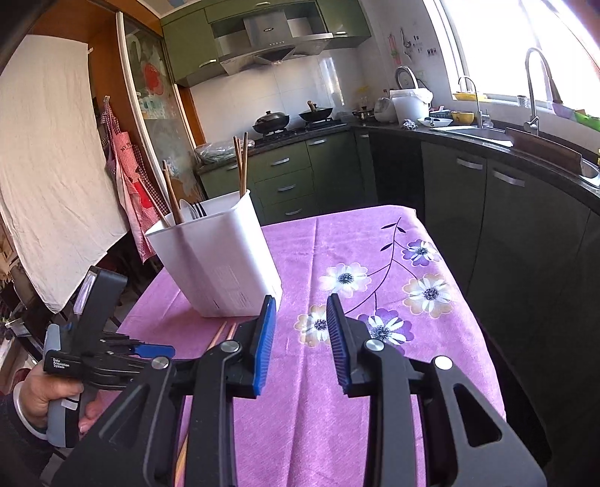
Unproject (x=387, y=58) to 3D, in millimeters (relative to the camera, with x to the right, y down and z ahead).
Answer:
(765, -1616, 1367)

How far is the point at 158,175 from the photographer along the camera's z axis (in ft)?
3.534

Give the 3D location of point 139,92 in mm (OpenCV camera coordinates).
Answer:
(-961, -937, 907)

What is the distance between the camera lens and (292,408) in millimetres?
184

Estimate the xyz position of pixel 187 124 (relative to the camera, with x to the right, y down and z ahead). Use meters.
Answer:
(-0.948, -1.048, 1.611)

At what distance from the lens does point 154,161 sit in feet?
3.393

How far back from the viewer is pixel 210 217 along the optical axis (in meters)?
0.219

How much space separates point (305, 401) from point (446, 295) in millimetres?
205

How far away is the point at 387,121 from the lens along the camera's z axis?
4.198 ft

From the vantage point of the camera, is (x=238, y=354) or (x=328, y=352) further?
(x=328, y=352)

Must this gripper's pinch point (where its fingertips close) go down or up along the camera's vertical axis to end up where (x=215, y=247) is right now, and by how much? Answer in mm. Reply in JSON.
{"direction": "up", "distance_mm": 36}

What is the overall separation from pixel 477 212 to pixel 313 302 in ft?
2.434

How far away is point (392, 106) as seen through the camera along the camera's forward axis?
114.6cm

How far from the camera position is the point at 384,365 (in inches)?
2.72

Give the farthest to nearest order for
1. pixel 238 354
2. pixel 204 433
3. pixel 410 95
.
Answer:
pixel 410 95 → pixel 238 354 → pixel 204 433

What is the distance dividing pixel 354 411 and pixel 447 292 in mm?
182

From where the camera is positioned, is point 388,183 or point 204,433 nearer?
point 204,433

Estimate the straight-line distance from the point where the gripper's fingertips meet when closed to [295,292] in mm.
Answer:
201

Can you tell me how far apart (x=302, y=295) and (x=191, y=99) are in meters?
2.323

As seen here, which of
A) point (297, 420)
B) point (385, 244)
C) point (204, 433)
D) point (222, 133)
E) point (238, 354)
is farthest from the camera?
point (222, 133)

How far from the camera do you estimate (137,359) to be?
152mm

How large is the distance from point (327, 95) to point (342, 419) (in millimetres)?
2432

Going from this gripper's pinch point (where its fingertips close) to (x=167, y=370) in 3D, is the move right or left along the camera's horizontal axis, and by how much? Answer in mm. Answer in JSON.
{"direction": "left", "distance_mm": 45}

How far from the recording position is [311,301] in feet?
1.004

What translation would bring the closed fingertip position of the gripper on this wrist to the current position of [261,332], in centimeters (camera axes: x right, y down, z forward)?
(-1.6, -0.2, -4.0)

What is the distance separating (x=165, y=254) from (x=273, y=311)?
213 millimetres
